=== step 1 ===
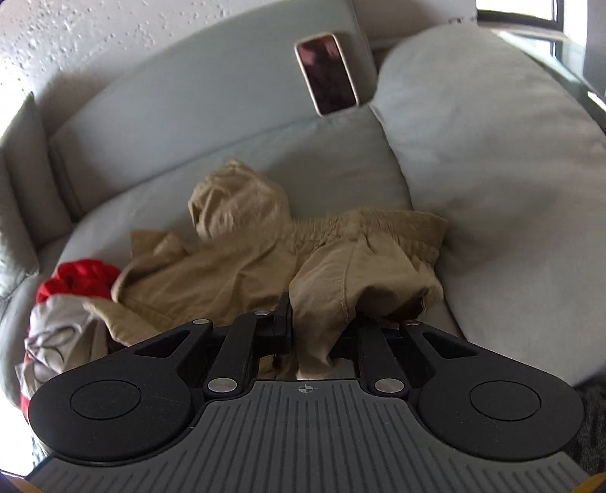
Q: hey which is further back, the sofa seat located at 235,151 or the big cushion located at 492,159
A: The sofa seat
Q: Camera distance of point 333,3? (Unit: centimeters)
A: 34.9 centimeters
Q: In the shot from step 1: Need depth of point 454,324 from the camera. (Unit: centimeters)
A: 21.5 centimeters
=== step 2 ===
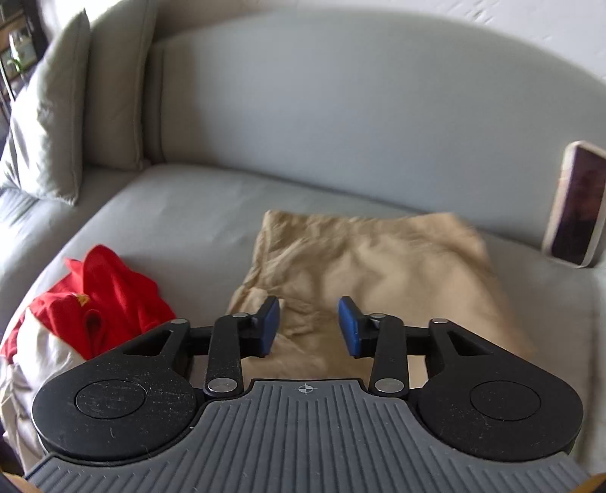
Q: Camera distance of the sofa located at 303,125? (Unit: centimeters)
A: 37.6 centimeters
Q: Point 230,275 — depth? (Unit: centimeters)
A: 30.9 centimeters
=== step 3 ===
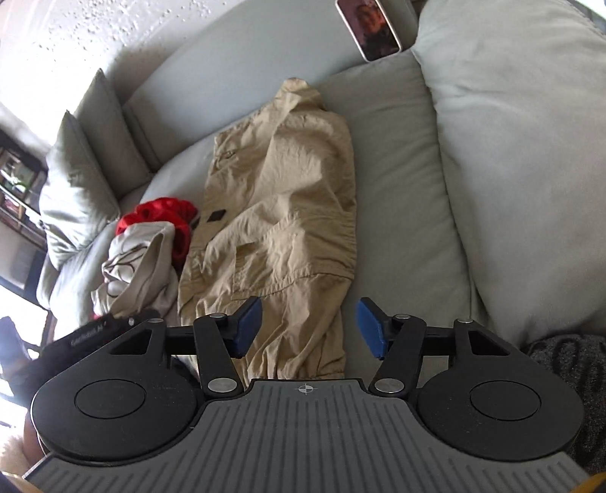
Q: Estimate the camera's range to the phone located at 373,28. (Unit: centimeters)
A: 39.5 centimeters
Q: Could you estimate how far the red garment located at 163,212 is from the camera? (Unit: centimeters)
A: 46.7 centimeters
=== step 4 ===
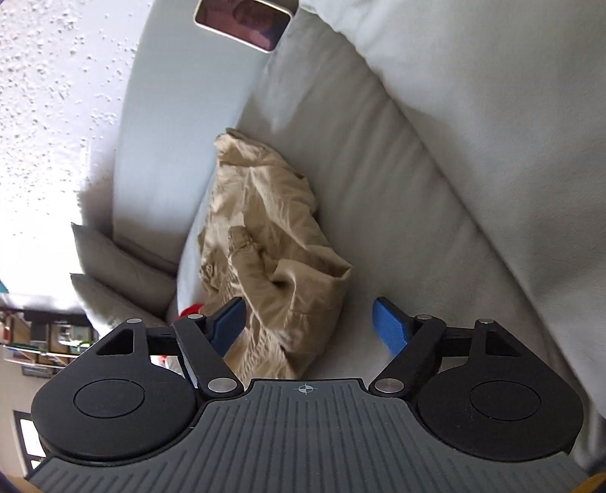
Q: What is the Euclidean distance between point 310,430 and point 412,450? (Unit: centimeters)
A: 1.9 centimeters
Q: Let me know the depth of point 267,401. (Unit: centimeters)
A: 5.4 centimeters
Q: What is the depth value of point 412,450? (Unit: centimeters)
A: 3.8 centimeters
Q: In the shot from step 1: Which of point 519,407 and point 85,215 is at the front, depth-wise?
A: Point 519,407
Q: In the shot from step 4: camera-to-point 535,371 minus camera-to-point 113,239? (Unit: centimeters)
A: -77.5 centimeters
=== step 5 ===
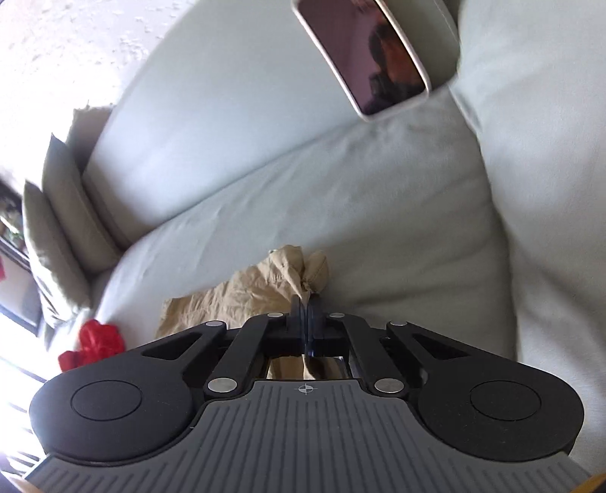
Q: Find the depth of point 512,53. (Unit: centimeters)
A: 13.3 centimeters
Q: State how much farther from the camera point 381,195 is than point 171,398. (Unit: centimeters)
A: 13.8 centimeters
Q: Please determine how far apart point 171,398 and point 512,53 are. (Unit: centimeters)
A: 26.8 centimeters
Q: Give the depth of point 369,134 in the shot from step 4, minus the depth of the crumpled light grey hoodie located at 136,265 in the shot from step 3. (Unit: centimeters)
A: -17.4 centimeters
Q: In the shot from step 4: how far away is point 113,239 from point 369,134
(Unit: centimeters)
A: 98.1 centimeters
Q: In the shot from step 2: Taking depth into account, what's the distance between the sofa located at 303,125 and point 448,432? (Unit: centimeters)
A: 39.3 centimeters
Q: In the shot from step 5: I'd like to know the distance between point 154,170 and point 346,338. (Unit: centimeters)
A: 49.1 centimeters
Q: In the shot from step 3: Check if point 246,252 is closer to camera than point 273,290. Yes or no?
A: No
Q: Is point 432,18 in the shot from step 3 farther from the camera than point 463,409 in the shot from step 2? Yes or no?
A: Yes
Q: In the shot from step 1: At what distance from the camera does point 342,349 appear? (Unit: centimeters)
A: 9.2 centimeters
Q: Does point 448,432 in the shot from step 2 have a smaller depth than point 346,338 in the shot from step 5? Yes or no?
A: Yes
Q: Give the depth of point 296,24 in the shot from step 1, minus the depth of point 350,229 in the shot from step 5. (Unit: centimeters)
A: 18.1 centimeters
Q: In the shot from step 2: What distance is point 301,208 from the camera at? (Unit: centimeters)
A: 37.1 centimeters
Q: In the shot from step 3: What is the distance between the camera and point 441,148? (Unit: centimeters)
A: 29.3 centimeters
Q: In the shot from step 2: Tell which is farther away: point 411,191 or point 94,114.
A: Point 94,114
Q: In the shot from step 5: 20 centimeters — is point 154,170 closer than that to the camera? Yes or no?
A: No
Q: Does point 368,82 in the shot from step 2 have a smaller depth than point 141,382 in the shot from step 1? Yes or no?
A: No
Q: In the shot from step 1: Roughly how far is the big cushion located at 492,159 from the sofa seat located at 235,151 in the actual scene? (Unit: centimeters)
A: 42.7 centimeters
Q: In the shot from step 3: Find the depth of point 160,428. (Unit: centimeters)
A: 4.1 centimeters
